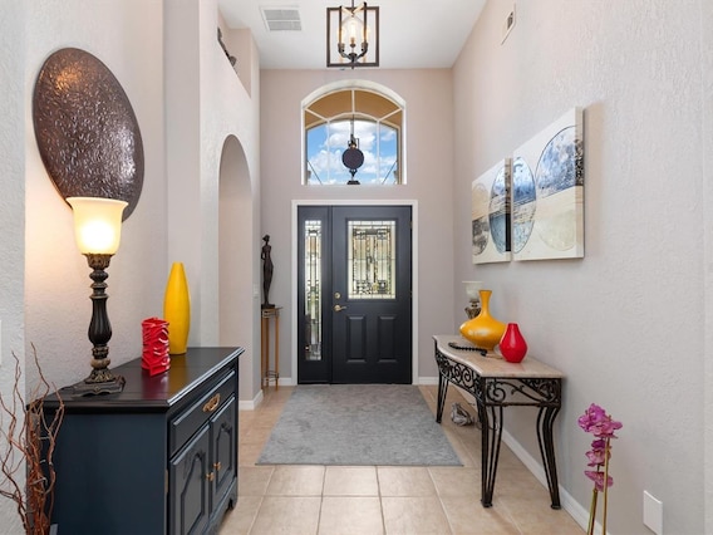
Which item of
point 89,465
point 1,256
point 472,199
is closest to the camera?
point 1,256

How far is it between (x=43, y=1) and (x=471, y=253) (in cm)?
362

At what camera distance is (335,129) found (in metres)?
5.06

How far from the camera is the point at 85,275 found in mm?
1764

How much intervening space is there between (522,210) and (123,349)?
2.59 m

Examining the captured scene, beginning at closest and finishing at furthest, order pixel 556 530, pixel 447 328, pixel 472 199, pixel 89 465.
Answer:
pixel 89 465 < pixel 556 530 < pixel 472 199 < pixel 447 328

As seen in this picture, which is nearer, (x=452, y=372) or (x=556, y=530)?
(x=556, y=530)

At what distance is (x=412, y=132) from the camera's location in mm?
4884

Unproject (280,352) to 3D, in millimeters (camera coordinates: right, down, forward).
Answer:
(-909, 1011, 4805)

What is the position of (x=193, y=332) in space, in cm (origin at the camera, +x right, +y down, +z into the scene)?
(-105, 42, 258)

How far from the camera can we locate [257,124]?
454 cm

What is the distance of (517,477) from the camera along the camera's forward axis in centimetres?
266

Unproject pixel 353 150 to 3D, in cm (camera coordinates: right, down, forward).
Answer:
(-4, -145, 496)

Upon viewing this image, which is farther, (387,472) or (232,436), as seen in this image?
(387,472)

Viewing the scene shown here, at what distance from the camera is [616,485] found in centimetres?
187

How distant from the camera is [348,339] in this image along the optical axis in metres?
4.86

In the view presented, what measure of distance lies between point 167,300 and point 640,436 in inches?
91.2

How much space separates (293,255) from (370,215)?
105 cm

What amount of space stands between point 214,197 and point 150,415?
5.90 ft

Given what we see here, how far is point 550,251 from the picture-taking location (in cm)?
240

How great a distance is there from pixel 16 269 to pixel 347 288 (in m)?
3.86

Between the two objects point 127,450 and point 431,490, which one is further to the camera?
point 431,490

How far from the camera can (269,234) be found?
4780 mm
